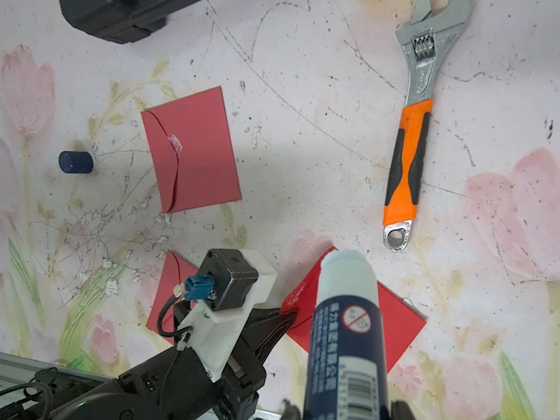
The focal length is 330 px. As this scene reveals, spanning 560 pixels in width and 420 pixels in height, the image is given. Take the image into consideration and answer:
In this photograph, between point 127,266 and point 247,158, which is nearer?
point 247,158

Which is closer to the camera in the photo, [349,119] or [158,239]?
[349,119]

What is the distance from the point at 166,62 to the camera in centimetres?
39.8

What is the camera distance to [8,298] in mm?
610

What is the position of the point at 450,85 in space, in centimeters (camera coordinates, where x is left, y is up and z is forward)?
(-13.9, 9.4, 25.6)

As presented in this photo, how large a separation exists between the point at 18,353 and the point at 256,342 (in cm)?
53.1

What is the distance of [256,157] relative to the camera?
35.4cm

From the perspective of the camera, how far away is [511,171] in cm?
23.8

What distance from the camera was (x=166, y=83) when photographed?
402mm

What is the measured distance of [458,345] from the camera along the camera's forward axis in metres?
0.269

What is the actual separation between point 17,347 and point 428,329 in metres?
0.656

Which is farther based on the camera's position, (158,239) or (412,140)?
(158,239)

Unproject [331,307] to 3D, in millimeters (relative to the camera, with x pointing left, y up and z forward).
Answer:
(-18, -30, 107)

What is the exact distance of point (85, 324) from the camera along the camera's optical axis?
1.721 feet

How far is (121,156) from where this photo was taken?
1.469 ft

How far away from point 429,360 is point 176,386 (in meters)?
0.216

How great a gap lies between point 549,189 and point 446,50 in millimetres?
129

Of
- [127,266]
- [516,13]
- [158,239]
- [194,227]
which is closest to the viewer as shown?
[516,13]

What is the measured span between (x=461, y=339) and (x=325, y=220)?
0.531 ft

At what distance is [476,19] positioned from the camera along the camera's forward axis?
242 millimetres

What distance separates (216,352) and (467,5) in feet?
1.000

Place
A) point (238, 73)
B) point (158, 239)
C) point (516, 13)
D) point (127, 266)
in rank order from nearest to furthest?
point (516, 13), point (238, 73), point (158, 239), point (127, 266)

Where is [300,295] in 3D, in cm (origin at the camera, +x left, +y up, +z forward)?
(-2.3, -8.3, 34.1)
